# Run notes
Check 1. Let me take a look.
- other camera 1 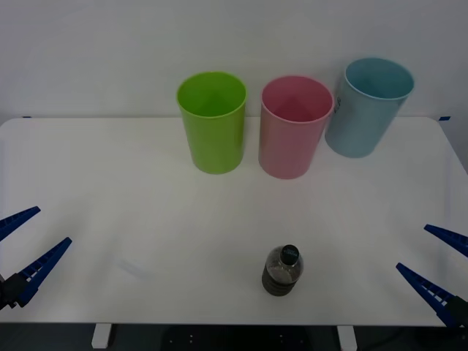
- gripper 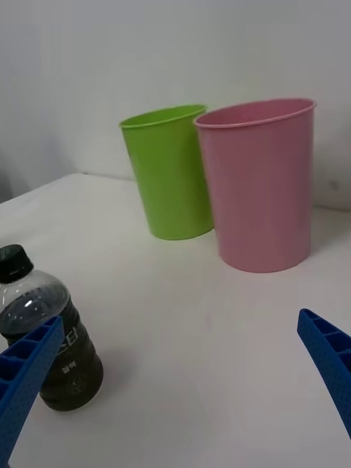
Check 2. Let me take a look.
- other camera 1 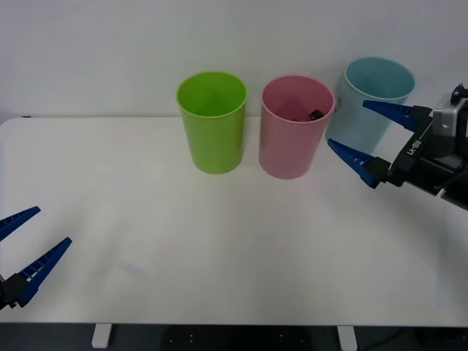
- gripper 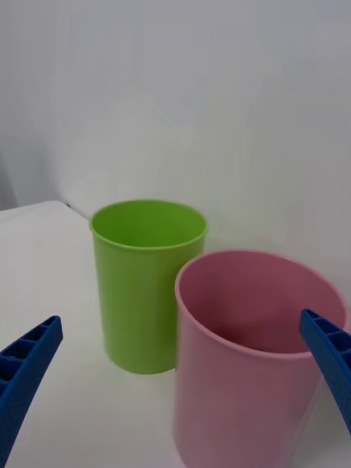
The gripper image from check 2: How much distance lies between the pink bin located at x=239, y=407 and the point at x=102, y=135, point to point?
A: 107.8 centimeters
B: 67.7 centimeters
B
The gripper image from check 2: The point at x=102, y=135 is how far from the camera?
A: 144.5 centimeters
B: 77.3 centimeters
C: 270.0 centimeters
B
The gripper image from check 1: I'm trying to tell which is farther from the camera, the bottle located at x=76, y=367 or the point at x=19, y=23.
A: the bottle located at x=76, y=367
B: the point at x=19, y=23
B
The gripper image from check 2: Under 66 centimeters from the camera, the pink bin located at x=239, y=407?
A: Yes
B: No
A
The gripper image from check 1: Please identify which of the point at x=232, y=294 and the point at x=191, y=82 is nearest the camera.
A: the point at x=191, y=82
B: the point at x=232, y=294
B
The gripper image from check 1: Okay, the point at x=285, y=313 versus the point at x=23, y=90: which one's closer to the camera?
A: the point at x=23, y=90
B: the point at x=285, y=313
B
